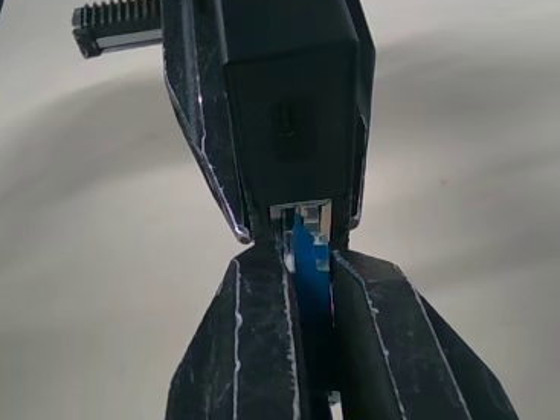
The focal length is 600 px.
The spot at pixel (66, 216) is at a depth of 299 mm.
Looking at the spot at pixel (3, 151) and the spot at pixel (457, 197), what sits nearer the lens is the spot at pixel (457, 197).
The range from the camera to the spot at pixel (330, 263) is 95 mm.
